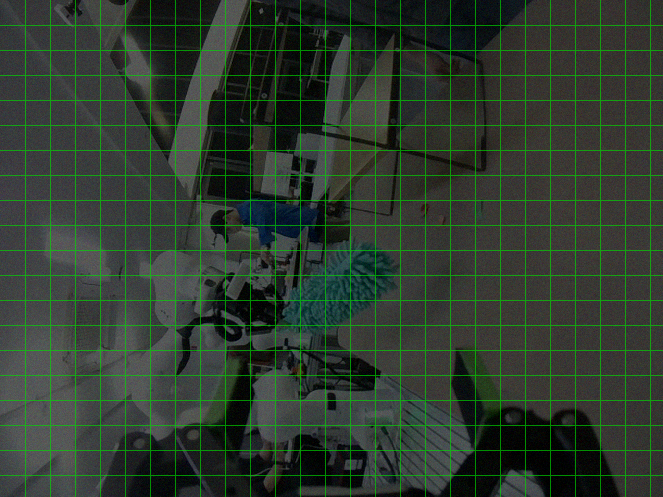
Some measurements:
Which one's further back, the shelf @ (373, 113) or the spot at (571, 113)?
The farther one is the shelf @ (373, 113).

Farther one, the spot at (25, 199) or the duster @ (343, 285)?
The spot at (25, 199), by depth.

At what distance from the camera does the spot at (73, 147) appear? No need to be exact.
Approximately 2196 millimeters.

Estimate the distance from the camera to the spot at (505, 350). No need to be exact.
About 421 millimeters from the camera.

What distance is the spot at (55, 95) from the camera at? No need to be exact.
The camera is 1816 millimeters from the spot at (55, 95).

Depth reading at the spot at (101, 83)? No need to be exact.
It's roughly 2354 millimeters from the lens.

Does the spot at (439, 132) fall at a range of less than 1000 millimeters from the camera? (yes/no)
yes

